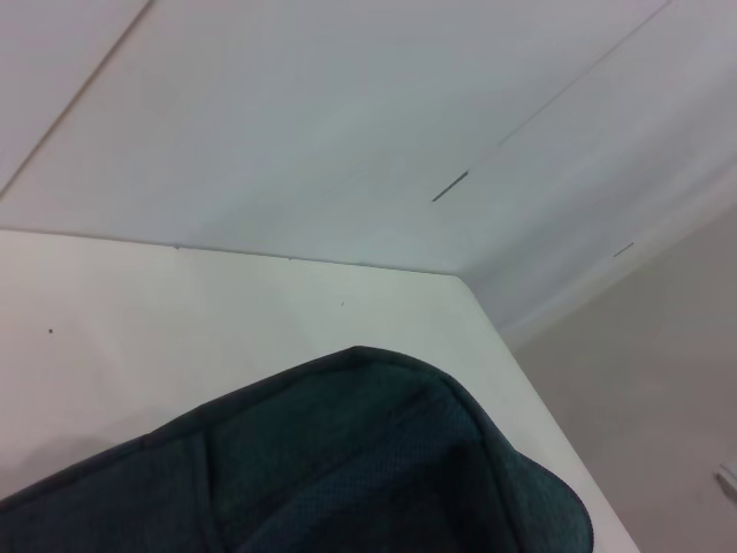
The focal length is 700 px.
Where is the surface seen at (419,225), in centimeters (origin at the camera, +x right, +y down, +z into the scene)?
(5.7, -5.3, 68.2)

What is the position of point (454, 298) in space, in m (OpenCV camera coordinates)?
(0.111, 0.023, 0.838)

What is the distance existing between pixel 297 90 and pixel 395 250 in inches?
12.62

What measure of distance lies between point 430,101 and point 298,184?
0.109 metres

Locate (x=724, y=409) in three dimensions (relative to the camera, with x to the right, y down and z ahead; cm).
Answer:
(69.2, 24.8, 135.0)

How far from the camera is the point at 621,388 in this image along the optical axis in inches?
56.09

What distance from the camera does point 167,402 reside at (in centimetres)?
41.0

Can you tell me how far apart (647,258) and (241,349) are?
1085 millimetres

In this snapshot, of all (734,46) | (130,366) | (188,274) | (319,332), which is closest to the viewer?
(130,366)

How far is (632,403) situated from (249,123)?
4.004ft

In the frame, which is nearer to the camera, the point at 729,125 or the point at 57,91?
the point at 57,91

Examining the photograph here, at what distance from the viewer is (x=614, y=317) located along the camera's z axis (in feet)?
4.695

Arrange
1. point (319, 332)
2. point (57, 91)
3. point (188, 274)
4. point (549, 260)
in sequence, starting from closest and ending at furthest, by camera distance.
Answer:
1. point (57, 91)
2. point (188, 274)
3. point (319, 332)
4. point (549, 260)

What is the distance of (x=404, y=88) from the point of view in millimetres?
461

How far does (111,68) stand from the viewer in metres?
0.332

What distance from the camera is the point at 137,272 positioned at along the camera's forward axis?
455 millimetres

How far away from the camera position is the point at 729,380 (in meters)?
1.344

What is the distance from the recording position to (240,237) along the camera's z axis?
53.0cm

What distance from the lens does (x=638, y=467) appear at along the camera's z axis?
4.635 ft

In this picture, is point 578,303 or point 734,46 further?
point 578,303

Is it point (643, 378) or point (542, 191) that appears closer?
point (542, 191)

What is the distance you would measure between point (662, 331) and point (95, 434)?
1261mm

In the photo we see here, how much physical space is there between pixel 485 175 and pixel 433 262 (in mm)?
168
